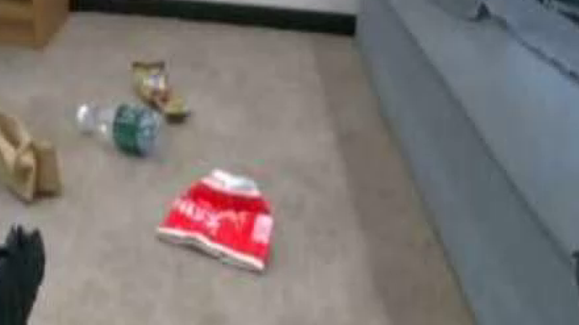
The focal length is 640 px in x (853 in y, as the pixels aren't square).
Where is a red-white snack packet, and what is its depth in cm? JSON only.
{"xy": [221, 216], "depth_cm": 94.0}
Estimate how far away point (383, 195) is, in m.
1.112
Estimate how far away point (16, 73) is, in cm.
139.6
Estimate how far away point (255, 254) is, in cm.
90.6
